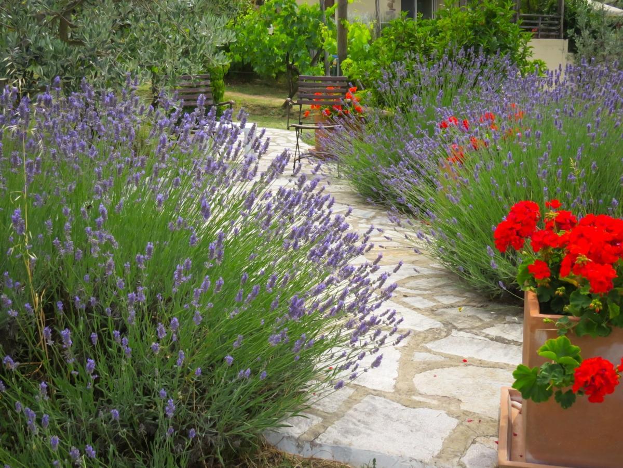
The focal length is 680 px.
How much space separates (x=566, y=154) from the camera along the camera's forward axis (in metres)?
4.29

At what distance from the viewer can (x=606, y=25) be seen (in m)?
17.2

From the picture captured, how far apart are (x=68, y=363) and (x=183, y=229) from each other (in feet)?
2.20

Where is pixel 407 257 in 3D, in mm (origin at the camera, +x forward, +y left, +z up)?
(5168, -727, -178)

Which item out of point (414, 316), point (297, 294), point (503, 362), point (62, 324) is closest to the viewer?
point (62, 324)

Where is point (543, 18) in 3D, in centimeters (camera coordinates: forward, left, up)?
(2150, -728, 674)

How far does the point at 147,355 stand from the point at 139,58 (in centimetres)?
270

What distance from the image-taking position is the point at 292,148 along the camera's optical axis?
10.2m

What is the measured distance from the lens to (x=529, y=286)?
2.43 m

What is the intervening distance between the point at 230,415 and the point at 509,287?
2.45 metres

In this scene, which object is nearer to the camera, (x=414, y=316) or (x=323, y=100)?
(x=414, y=316)

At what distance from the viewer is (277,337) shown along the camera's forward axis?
85.7 inches

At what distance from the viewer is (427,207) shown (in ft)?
16.5

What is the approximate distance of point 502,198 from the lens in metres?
4.06

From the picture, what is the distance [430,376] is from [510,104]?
121 inches

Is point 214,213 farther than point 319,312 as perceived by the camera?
Yes

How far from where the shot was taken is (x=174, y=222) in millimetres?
2541

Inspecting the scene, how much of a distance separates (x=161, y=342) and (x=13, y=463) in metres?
0.54

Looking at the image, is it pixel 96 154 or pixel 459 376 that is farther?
pixel 459 376

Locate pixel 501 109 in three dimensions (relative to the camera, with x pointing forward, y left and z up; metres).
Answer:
(5.63, -1.56, 1.02)

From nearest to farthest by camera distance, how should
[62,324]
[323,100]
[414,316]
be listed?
1. [62,324]
2. [414,316]
3. [323,100]

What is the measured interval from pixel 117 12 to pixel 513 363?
3.09 metres

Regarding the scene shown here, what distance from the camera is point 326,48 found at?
1418cm
